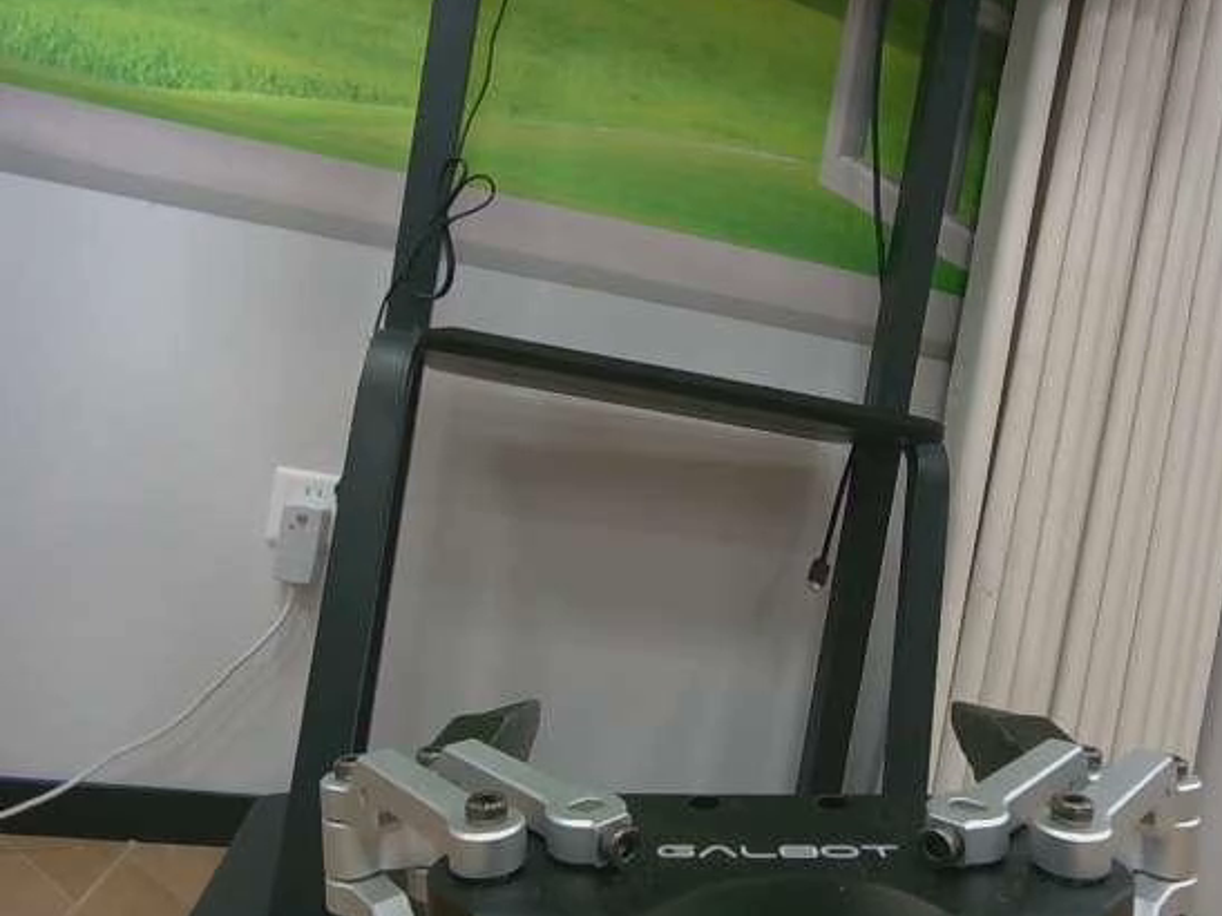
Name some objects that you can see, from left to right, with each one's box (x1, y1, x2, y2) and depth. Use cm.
- white wall socket: [264, 467, 337, 545], 97.2 cm
- white power adapter: [273, 500, 331, 585], 94.8 cm

